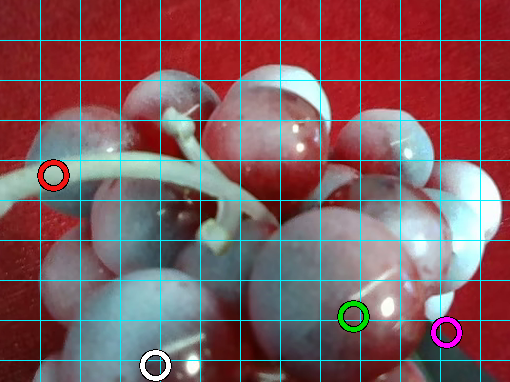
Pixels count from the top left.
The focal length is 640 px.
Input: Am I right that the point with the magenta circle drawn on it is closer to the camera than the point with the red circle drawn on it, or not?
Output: No.
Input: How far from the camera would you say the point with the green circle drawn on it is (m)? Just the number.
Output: 0.074
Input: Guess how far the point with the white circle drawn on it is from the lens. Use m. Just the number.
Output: 0.072
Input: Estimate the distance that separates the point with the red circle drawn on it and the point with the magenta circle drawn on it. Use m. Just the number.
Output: 0.237
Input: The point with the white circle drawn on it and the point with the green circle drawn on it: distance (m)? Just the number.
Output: 0.023
